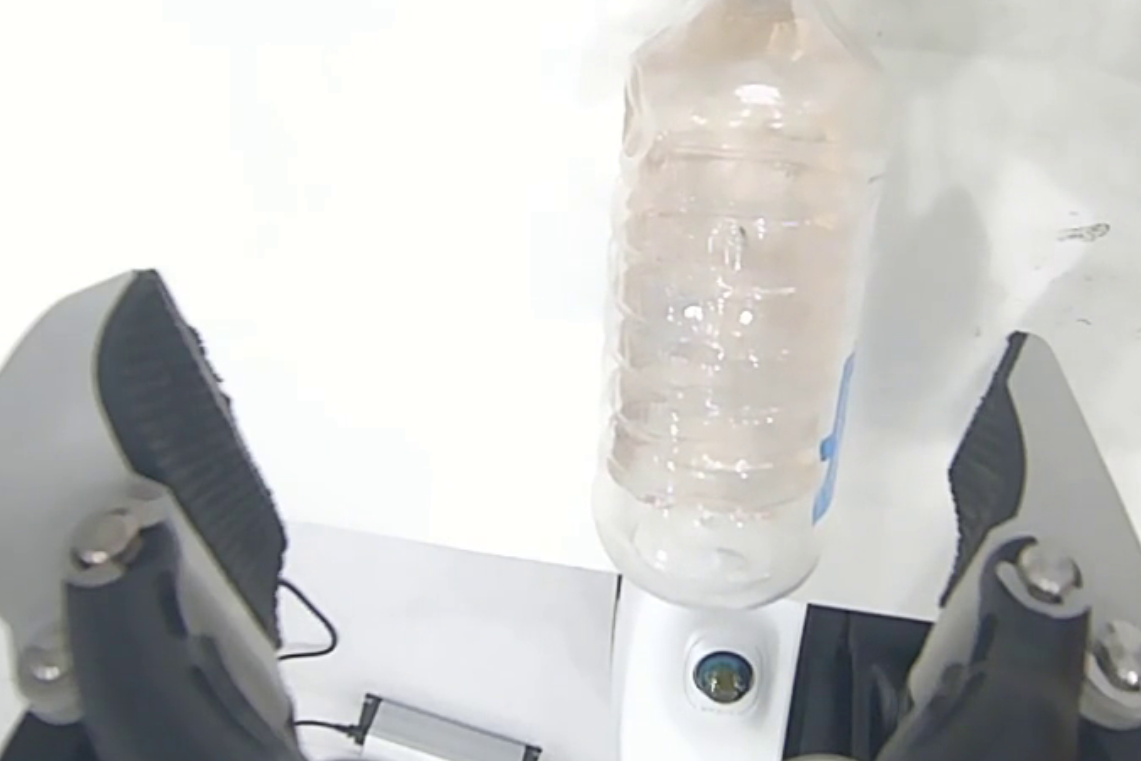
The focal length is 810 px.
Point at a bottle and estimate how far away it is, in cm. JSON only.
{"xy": [753, 115], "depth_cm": 17.1}
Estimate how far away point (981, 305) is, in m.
0.233
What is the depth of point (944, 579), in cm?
27.6
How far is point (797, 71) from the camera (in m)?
0.174
